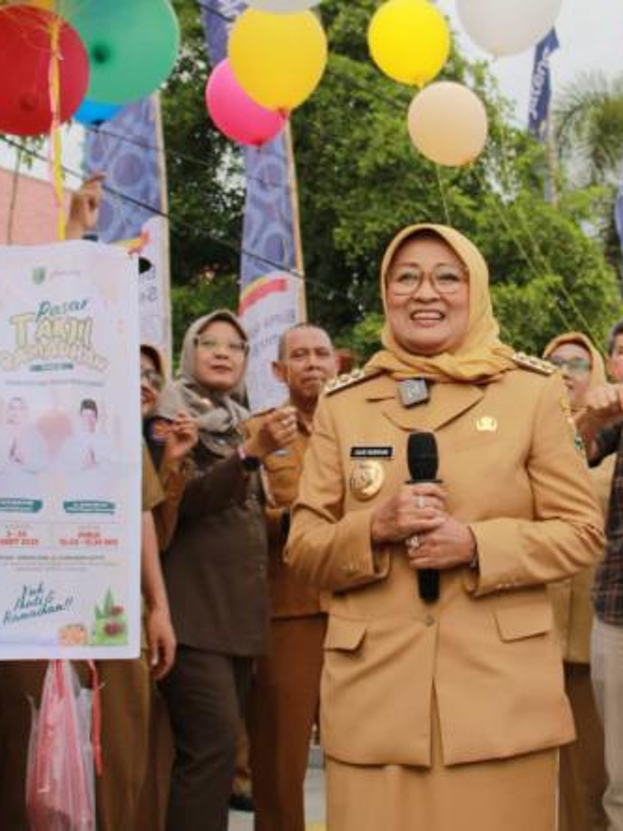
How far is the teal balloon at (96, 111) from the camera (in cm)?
691.4
